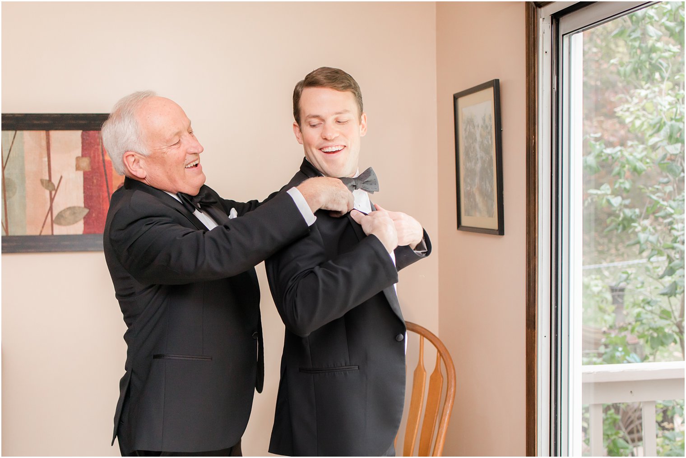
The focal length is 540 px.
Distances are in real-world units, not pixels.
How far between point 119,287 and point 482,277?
153 cm

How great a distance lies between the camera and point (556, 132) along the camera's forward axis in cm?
193

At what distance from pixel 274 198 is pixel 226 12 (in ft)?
5.79

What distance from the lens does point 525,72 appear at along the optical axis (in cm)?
203

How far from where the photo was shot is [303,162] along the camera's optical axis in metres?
1.50

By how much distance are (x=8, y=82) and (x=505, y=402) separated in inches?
107

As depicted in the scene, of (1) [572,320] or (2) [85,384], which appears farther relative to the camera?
(2) [85,384]

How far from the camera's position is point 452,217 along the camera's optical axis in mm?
2746

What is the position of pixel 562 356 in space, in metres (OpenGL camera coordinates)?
(0.80, -0.46, -1.95)

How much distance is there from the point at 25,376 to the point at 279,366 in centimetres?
124

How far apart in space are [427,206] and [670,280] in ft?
4.79

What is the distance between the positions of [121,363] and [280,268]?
1.83 meters

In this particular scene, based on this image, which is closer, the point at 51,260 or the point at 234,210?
the point at 234,210

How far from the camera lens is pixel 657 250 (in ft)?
5.32

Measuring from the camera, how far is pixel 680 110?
1.52 metres

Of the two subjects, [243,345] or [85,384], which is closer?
[243,345]

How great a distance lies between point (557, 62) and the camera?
191cm

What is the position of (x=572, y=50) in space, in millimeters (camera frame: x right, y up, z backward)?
(808, 630, -1892)

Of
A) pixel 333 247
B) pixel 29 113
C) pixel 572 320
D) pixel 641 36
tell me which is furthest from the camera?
pixel 29 113

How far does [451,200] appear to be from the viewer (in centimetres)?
277

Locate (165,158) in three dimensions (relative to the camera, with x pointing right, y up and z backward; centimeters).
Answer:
(-53, 21, -161)

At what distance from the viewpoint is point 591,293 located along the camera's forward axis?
1885mm

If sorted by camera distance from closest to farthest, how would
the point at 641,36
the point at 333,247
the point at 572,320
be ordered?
the point at 333,247 < the point at 641,36 < the point at 572,320
